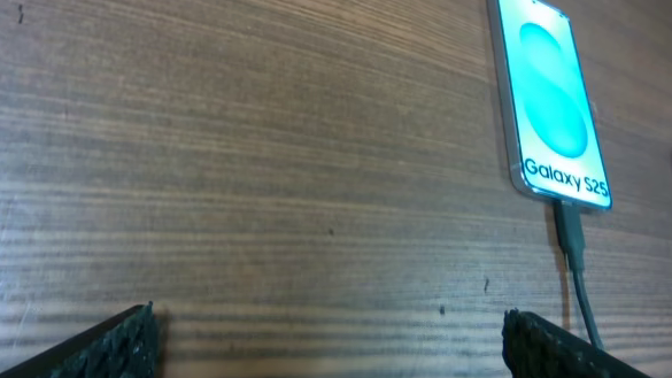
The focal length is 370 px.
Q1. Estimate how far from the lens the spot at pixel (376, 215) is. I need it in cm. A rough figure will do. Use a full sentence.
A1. Measured from the camera, the spot at pixel (376, 215) is 15 cm away.

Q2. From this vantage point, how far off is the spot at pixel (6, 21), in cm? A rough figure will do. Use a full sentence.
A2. The camera is separated from the spot at pixel (6, 21) by 11 cm.

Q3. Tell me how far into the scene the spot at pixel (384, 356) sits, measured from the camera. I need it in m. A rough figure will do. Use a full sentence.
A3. The spot at pixel (384, 356) sits 0.13 m from the camera.

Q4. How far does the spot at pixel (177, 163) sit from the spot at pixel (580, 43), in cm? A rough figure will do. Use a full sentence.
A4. As the crow flies, the spot at pixel (580, 43) to the spot at pixel (177, 163) is 30 cm.

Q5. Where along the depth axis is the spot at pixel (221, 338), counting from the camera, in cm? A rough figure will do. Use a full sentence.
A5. From the lens, the spot at pixel (221, 338) is about 11 cm away.

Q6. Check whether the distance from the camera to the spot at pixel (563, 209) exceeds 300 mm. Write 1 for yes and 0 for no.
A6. 0

